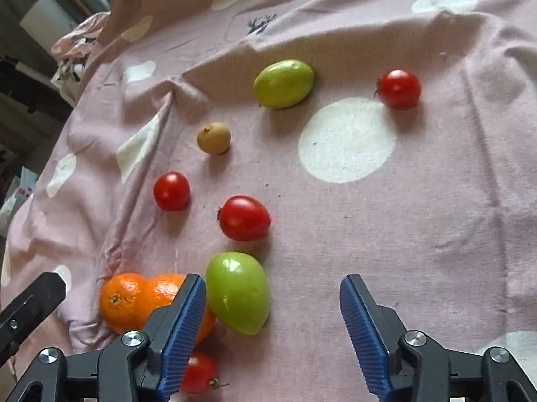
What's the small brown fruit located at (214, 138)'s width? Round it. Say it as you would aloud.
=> three centimetres
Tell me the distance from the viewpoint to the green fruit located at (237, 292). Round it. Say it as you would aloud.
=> fourteen centimetres
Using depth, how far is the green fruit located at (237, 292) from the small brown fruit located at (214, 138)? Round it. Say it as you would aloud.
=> twelve centimetres
